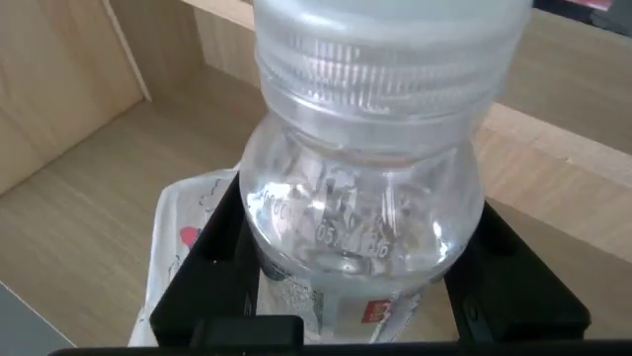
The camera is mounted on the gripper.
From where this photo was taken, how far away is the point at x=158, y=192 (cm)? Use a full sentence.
The point at x=158, y=192 appears at a camera distance of 43.6 cm.

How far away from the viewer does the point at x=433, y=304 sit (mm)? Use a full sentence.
The distance from the camera to the point at x=433, y=304 is 385 mm.

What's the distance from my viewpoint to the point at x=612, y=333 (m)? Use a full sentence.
The depth of the point at x=612, y=333 is 0.377 m.

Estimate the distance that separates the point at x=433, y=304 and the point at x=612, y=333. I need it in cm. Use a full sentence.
The vector from the point at x=433, y=304 to the point at x=612, y=333 has a length of 21.3 cm.

